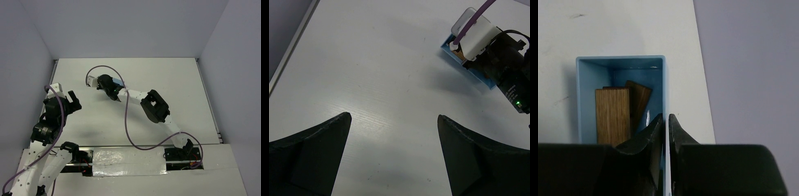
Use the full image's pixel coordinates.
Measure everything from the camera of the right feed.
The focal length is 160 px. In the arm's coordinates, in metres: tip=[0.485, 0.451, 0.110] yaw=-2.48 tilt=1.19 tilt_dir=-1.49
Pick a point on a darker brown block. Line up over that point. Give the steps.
Darker brown block: pixel (640, 100)
Where the gripper would land: (641, 115)
Gap right in the image ~ -0.003 m
Gap up in the image ~ 0.015 m
Image right, in the arm's axes = (cos(yaw), sin(yaw)) = (cos(-2.48), sin(-2.48)) = (-0.789, -0.614)
Image up, in the arm's axes = (-sin(yaw), cos(yaw)) = (0.614, -0.789)
Move = gap right * image right + gap up * image up = -0.003 * (-0.789, -0.614) + 0.015 * (0.614, -0.789) = (0.012, -0.010) m
Goal = tip + move = (0.485, 0.451) + (0.012, -0.010) = (0.497, 0.441) m
Distance to move = sqrt(0.012**2 + (-0.010)**2) = 0.016 m
Lined up to begin with (within 0.02 m)? 0.016 < 0.02, so yes
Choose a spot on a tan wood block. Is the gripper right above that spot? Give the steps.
Tan wood block: pixel (612, 114)
Where the gripper would land: (641, 115)
Gap right in the image ~ -0.032 m
Gap up in the image ~ 0.002 m
Image right, in the arm's axes = (cos(yaw), sin(yaw)) = (cos(-2.48), sin(-2.48)) = (-0.789, -0.614)
Image up, in the arm's axes = (-sin(yaw), cos(yaw)) = (0.614, -0.789)
Move = gap right * image right + gap up * image up = -0.032 * (-0.789, -0.614) + 0.002 * (0.614, -0.789) = (0.026, 0.018) m
Goal = tip + move = (0.485, 0.451) + (0.026, 0.018) = (0.511, 0.469) m
Distance to move = sqrt(0.026**2 + 0.018**2) = 0.032 m
Lined up (within 0.02 m)? 0.032 >= 0.02, so no
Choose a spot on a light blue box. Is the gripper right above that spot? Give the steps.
Light blue box: pixel (621, 61)
Where the gripper would land: (641, 115)
Gap right in the image ~ -0.031 m
Gap up in the image ~ 0.050 m
Image right, in the arm's axes = (cos(yaw), sin(yaw)) = (cos(-2.48), sin(-2.48)) = (-0.789, -0.614)
Image up, in the arm's axes = (-sin(yaw), cos(yaw)) = (0.614, -0.789)
Move = gap right * image right + gap up * image up = -0.031 * (-0.789, -0.614) + 0.050 * (0.614, -0.789) = (0.055, -0.020) m
Goal = tip + move = (0.485, 0.451) + (0.055, -0.020) = (0.540, 0.431) m
Distance to move = sqrt(0.055**2 + (-0.020)**2) = 0.059 m
Lined up (within 0.02 m)? 0.059 >= 0.02, so no
